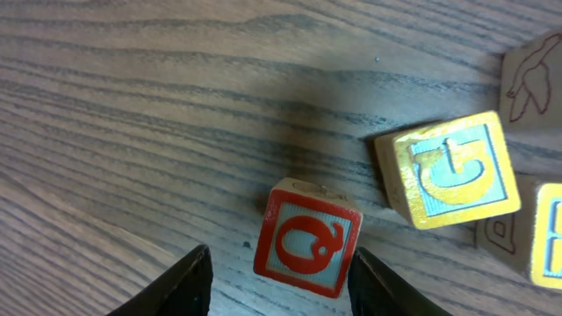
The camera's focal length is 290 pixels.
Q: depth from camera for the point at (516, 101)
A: 95 mm
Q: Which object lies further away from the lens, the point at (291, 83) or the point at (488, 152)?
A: the point at (291, 83)
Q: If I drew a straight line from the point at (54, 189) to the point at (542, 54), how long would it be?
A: 201 mm
